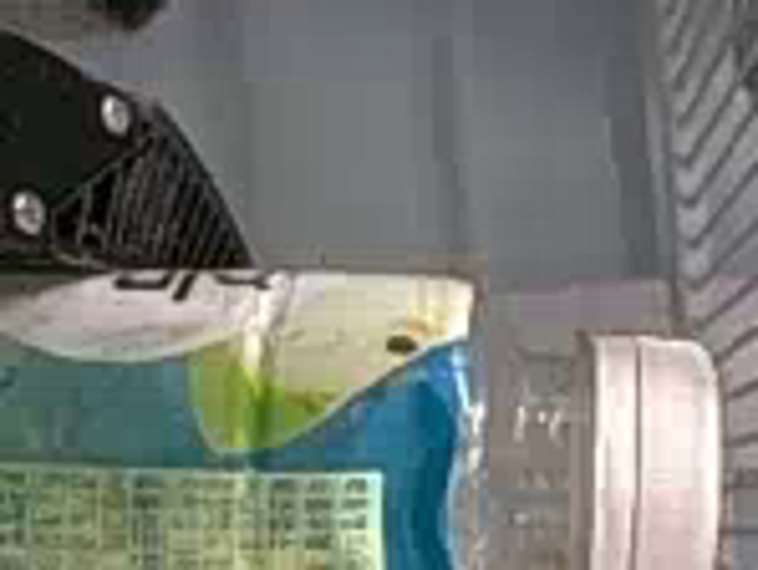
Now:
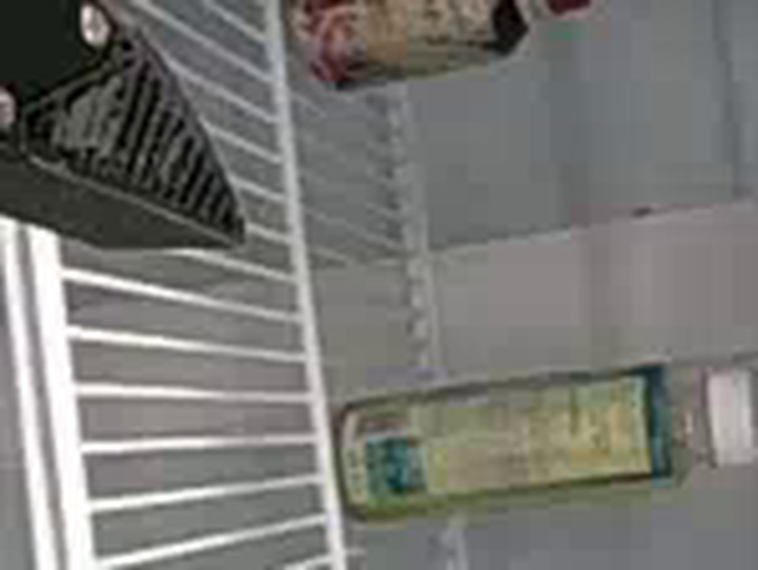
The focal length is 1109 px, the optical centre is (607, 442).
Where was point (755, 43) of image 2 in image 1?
[487, 94]
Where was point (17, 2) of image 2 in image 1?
moved
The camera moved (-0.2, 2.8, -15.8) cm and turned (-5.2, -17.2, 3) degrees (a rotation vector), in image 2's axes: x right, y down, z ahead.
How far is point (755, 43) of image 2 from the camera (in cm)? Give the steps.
Same point in image 1: (487, 94)
Lens distortion: small
Without the rotation = (487, 94) rotated by (5.2, 17.2, -3) degrees = (803, -27)
Disparity in y = -27 - 43 = -70 px
Pixels from centre = -27 - 442 = -469 px
Depth = (focal length · move down - pixels from centre · move ahead) / disparity = (1109 · 2.8 - (-469) · (-15.8)) / (-70) = (3105.2 - 7410.2) / (-70) = -4305 / (-70) = 61.5 cm
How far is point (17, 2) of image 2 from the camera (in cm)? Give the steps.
Same point in image 1: it moved, so can't triangulate
Estimated depth ≈ 13.5 cm
